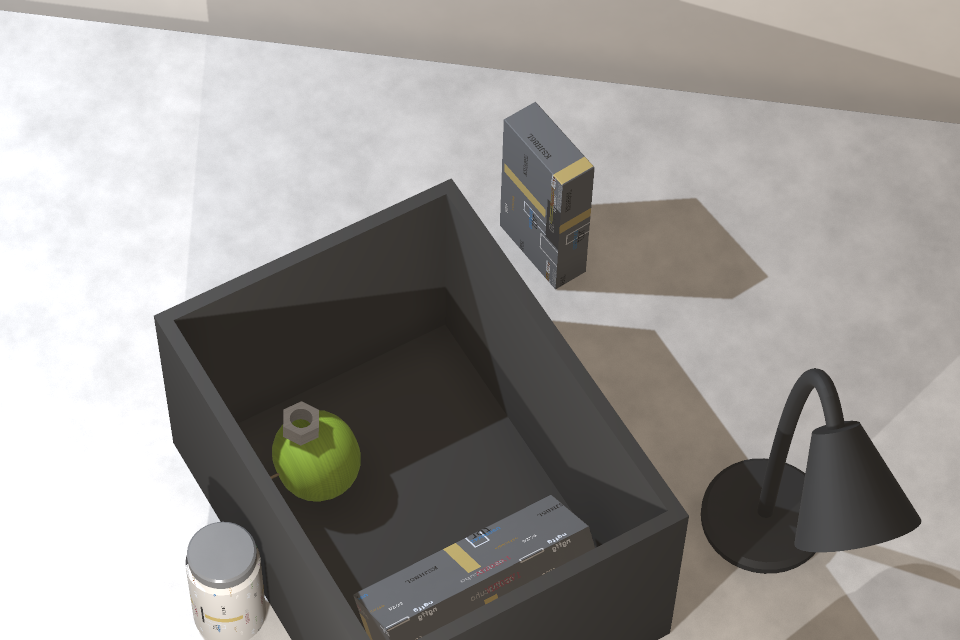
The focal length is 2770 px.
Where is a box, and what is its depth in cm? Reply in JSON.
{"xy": [473, 571], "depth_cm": 243.1}
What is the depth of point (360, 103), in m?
2.824
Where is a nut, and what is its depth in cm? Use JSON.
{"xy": [297, 432], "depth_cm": 249.0}
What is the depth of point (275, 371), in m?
2.576
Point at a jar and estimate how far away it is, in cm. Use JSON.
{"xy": [225, 582], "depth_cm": 238.9}
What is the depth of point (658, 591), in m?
2.412
